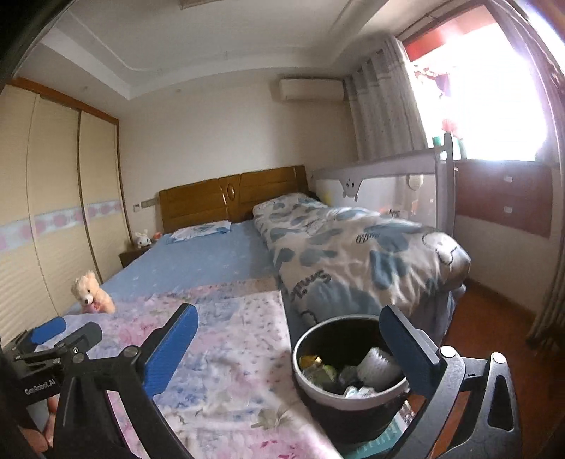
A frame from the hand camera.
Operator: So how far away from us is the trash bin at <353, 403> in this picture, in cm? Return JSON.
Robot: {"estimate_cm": 21.0}
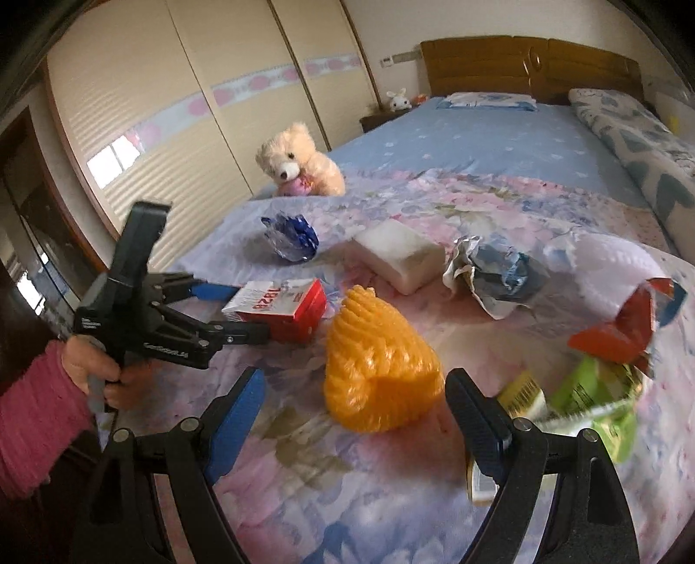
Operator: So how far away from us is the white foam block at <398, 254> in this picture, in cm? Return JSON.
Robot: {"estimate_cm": 21.5}
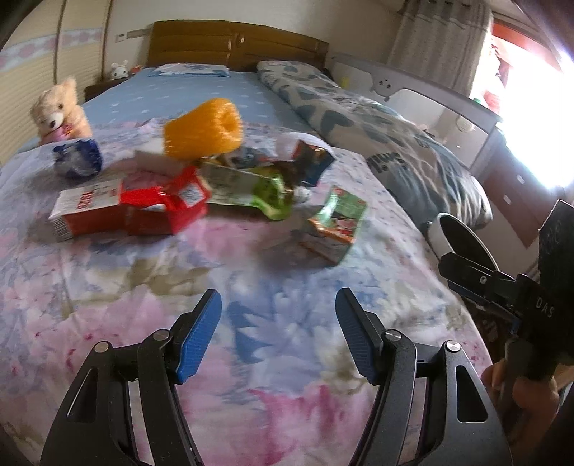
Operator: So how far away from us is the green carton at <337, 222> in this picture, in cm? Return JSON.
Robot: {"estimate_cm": 21.3}
